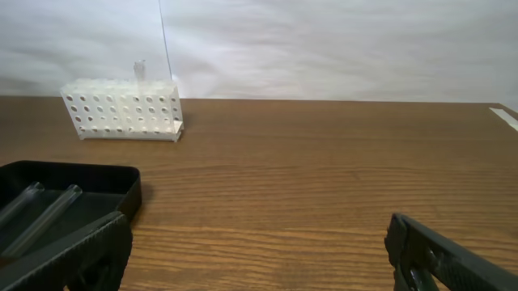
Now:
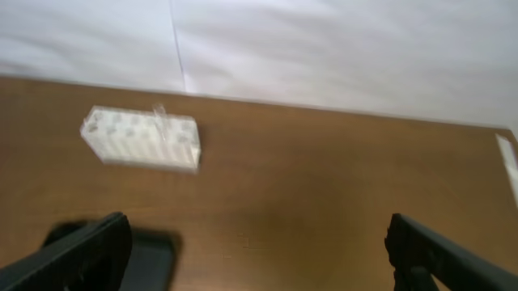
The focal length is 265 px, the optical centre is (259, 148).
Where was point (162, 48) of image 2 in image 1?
[152, 47]
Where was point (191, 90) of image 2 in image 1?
[179, 93]
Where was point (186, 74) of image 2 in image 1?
[174, 75]
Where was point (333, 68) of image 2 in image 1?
[310, 50]
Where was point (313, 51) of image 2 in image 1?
[289, 33]
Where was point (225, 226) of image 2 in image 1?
[206, 177]
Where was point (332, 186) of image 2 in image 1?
[327, 144]
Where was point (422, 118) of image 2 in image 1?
[410, 100]
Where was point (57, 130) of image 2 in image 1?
[39, 118]
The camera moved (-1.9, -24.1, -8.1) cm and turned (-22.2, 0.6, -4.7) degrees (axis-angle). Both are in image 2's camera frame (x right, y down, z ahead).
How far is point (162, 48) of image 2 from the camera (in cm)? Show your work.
In image 1: (152, 47)
Lens distortion: small
Corrected for the turn = (152, 47) rotated by (22.2, -0.6, 4.7) degrees = (133, -113)
Parallax in y = -113 - 48 = -161 px
Pixels from centre = -113 - 148 = -261 px
Depth = (focal length × move down - pixels from centre × move ahead) / parallax = (265 × (-24.1) - (-261) × (-8.1)) / (-161) = (-6386.5 - 2114.1) / (-161) = -8500.6 / (-161) = 52.8 cm
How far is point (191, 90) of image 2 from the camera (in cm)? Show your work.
In image 1: (179, 93)
Lens distortion: small
Corrected for the turn = (179, 93) rotated by (22.2, -0.6, 4.7) degrees = (171, -39)
Parallax in y = -39 - 90 = -129 px
Pixels from centre = -39 - 148 = -187 px
Depth = (focal length × move down - pixels from centre × move ahead) / parallax = (265 × (-24.1) - (-187) × (-8.1)) / (-129) = (-6386.5 - 1514.7) / (-129) = -7901.2 / (-129) = 61.2 cm
